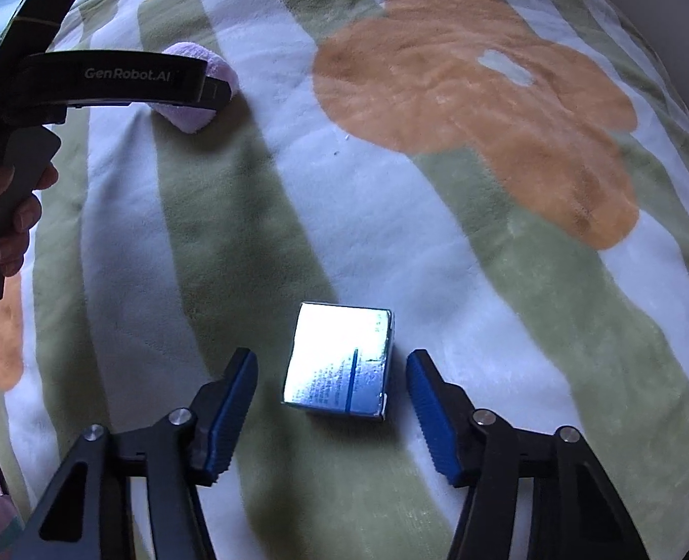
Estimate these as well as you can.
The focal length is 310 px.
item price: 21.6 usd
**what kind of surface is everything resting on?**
it's a soft fabric, like a blanket, with wavy stripes and a big flower shape.

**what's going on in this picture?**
a black two-fingered gripper is lined up around a small shiny box on a patterned fabric, while another hand-held gripper at the upper left is by a soft pale purple thing.

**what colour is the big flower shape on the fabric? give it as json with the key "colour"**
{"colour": "orange"}

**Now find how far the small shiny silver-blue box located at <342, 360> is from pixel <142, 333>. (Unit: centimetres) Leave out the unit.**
10.8

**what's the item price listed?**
21.6 usd

